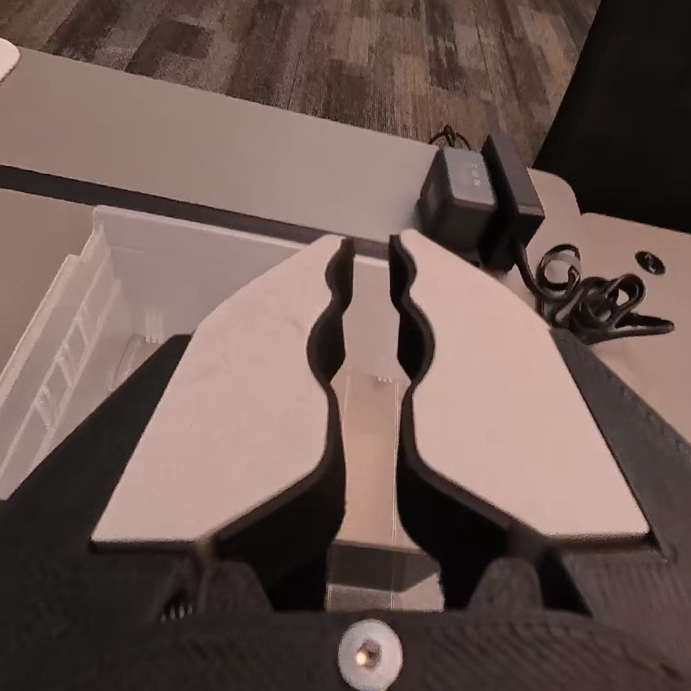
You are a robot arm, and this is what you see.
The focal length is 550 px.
Question: Give me the depth of the black power adapter seen at column 461, row 187. Report lengths in millimeters.
Answer: Roughly 427mm.

Question: nearer the camera? the bin seen at column 119, row 259 or the point at column 257, row 20
Answer: The bin seen at column 119, row 259 is closest.

Question: Would the point at column 519, row 455 be farther from the viewpoint than the point at column 149, row 165? Reply YES or NO.
Answer: NO

